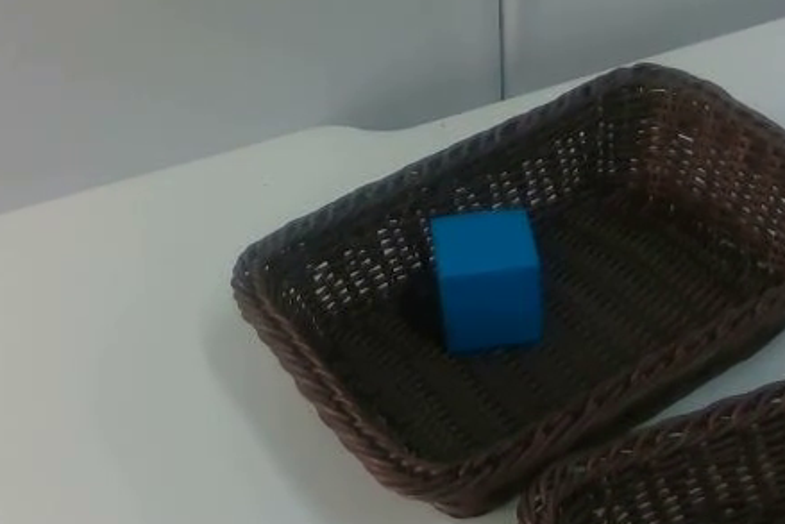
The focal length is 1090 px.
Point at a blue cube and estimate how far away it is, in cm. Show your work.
Pixel: (485, 251)
Edge pixels: (480, 213), (497, 348)
Apparent size = √((497 − 480)² + (348 − 213)²) = 136 px
Actual size ≈ 6.8 cm
Depth = focal length × actual size ÷ apparent size = 1090 × 6.8 ÷ 136 = 54.5 cm
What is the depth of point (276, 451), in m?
0.552
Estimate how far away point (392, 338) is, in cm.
57.2
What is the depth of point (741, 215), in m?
0.593
